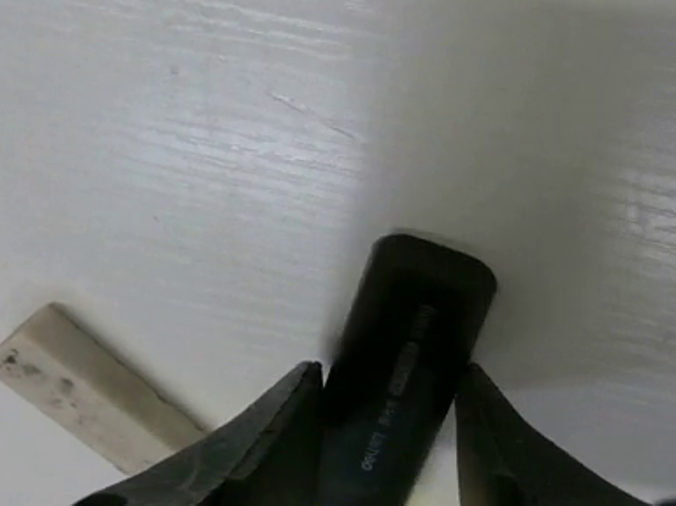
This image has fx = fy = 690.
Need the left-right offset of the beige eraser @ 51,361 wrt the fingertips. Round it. Roughly 8cm left for the beige eraser @ 51,361.
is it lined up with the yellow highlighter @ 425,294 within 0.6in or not No
